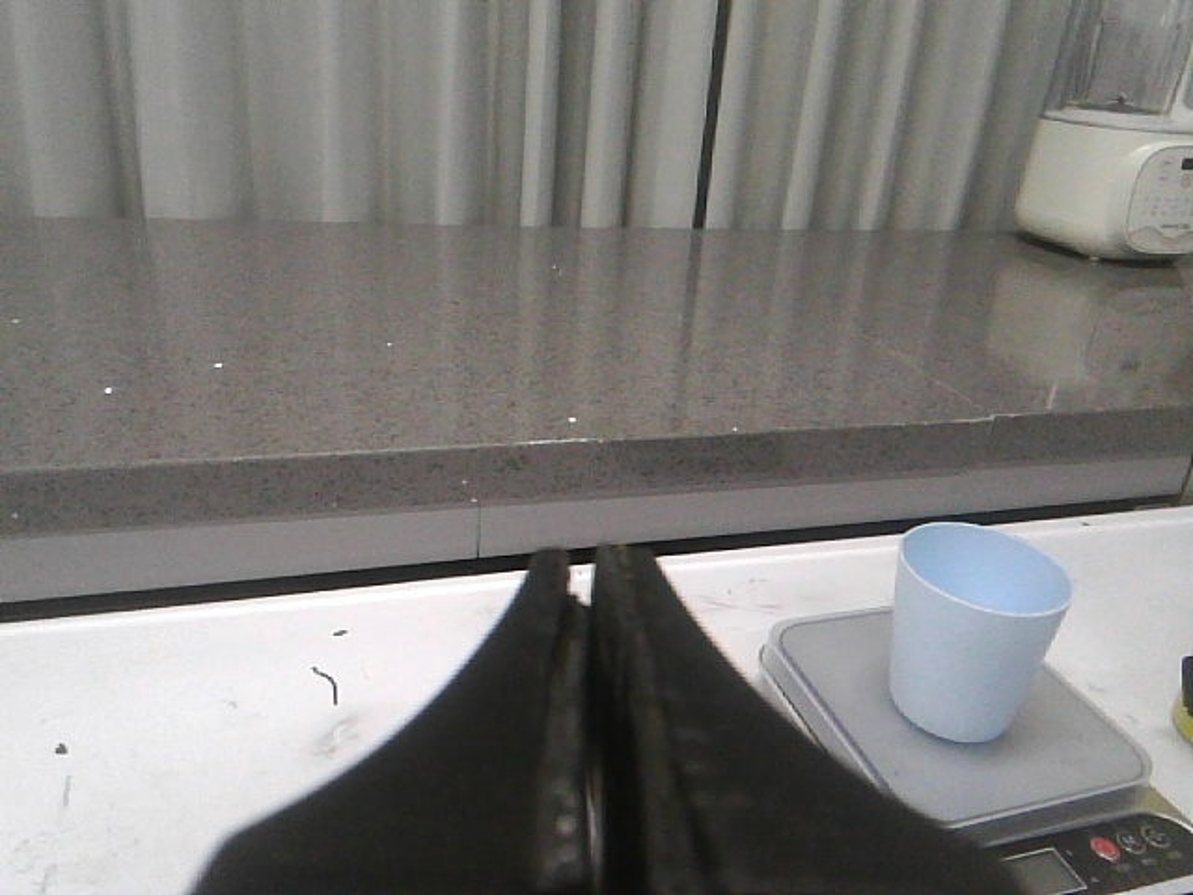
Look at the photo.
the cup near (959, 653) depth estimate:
40.7 centimetres.
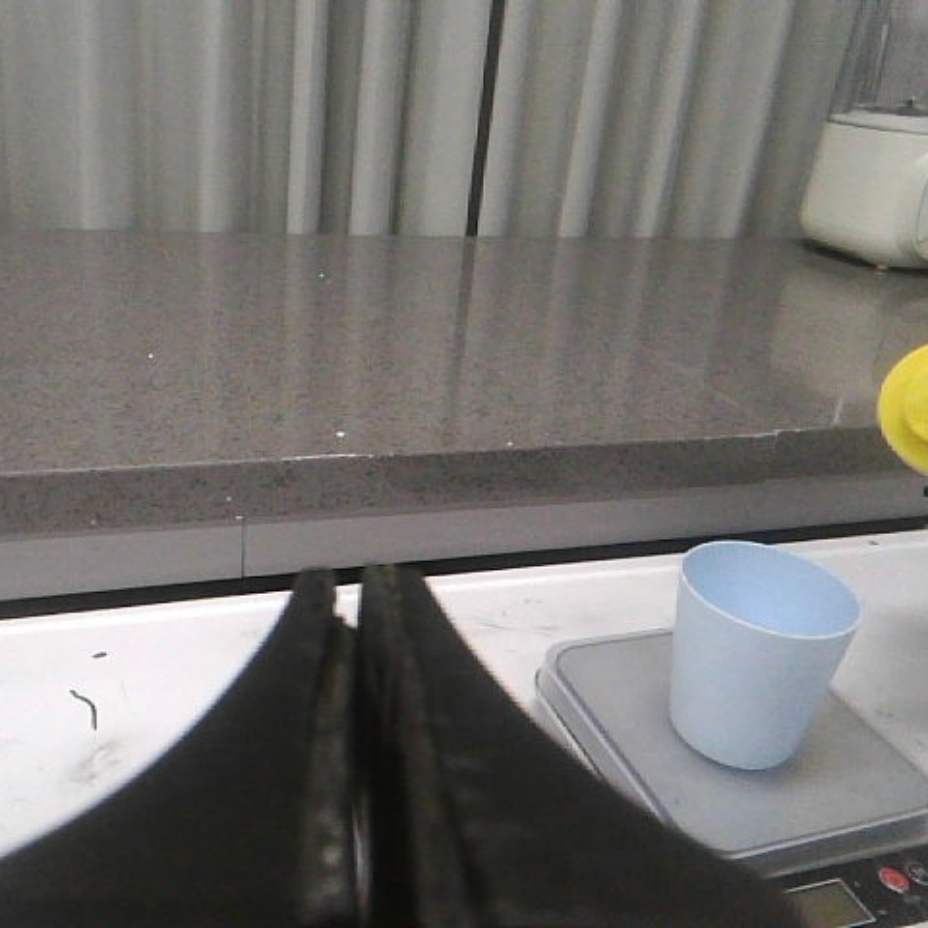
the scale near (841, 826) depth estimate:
41.0 centimetres.
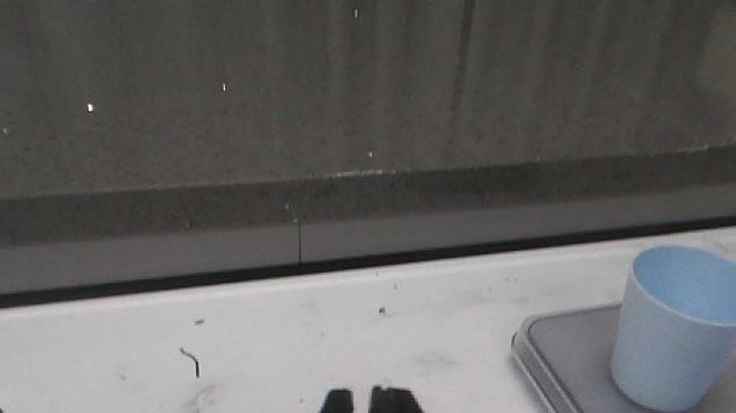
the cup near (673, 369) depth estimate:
38.0 centimetres.
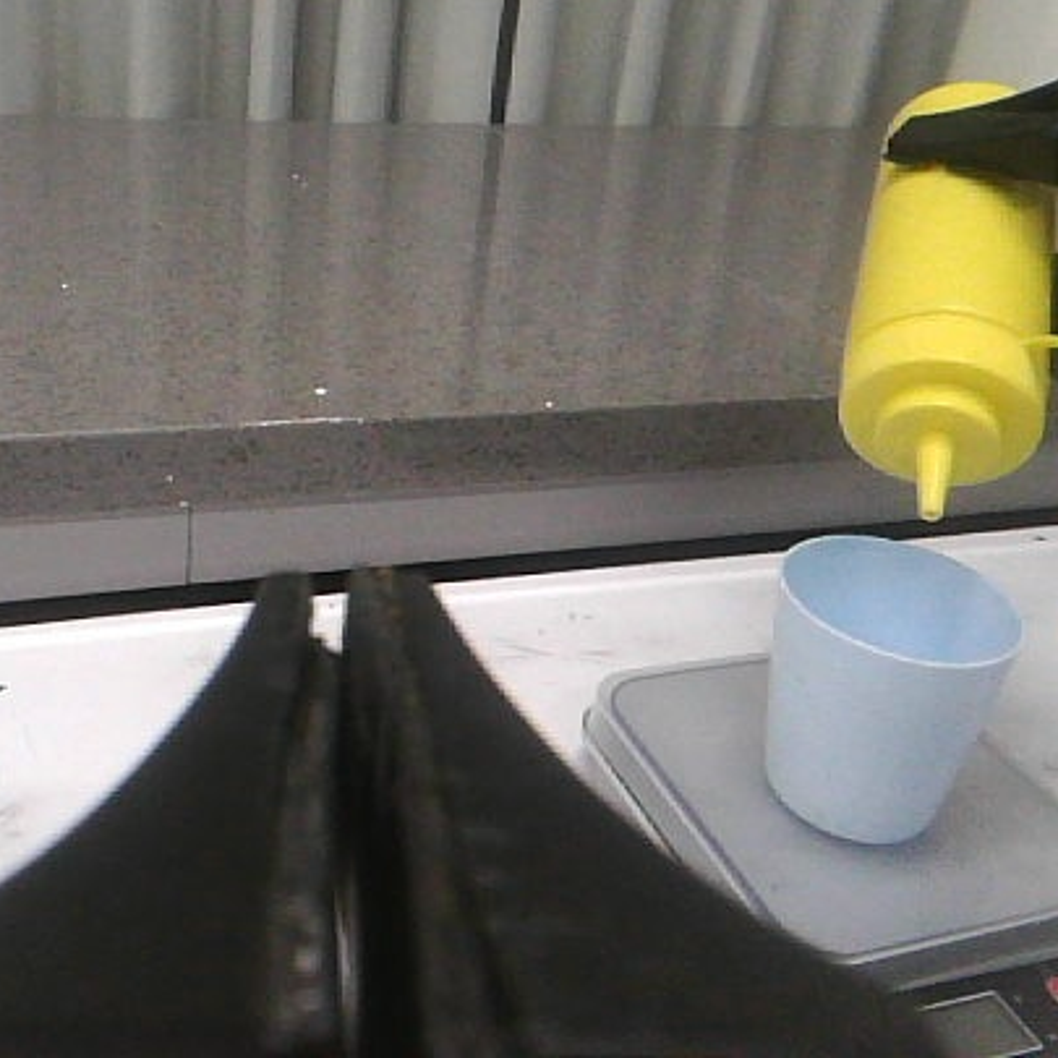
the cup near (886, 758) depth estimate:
41.2 centimetres.
